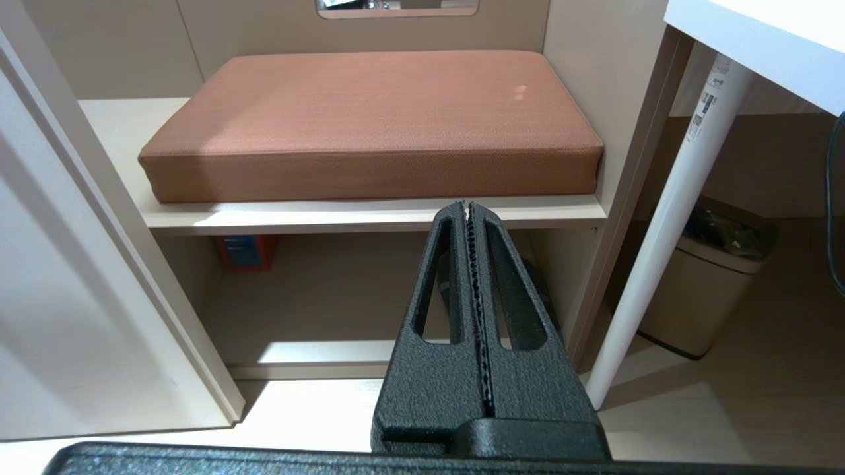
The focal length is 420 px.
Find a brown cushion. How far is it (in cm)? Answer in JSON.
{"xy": [406, 124], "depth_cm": 65.5}
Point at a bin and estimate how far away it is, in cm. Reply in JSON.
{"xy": [729, 238], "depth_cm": 75.0}
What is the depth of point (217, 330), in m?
0.93
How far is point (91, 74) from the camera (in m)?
0.97
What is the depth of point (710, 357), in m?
0.92
